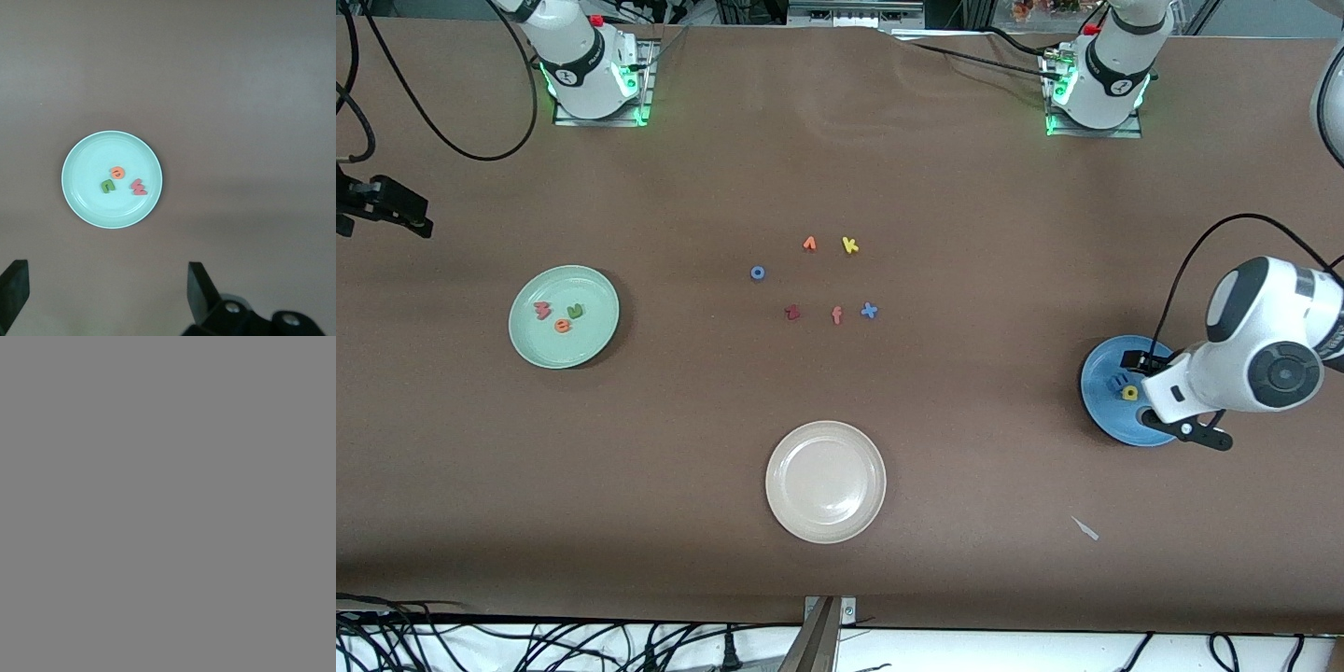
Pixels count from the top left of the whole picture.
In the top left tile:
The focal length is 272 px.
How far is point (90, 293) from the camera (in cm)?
60.8
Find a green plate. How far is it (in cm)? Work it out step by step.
Location: (86, 196)
Endpoints: (61, 179), (162, 179)
Size in pixels = 162 − 61 = 101 px
Physical size ≈ 20.1 cm
Depth = focal length × physical size / size in pixels = 272 × 20.1 / 101 = 54.1 cm
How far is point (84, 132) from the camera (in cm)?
54.2
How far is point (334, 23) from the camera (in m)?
0.50
